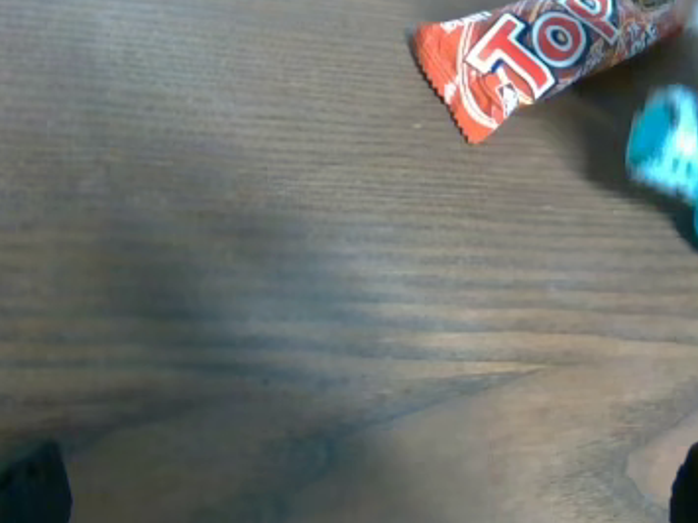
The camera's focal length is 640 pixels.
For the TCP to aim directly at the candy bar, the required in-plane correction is 56 millimeters to the right and 32 millimeters up.
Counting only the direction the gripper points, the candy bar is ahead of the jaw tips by 188 millimeters.
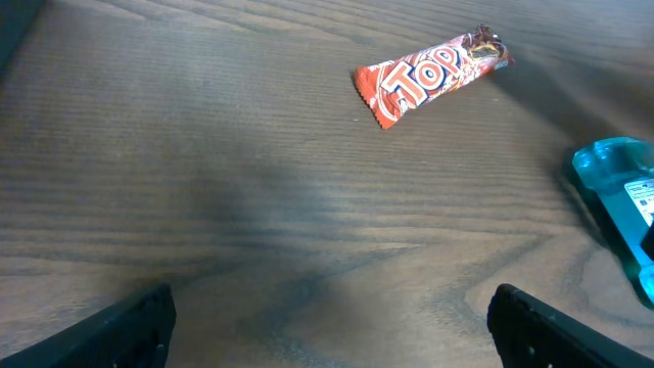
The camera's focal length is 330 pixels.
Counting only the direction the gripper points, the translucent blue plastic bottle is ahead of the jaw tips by 166 millimeters.
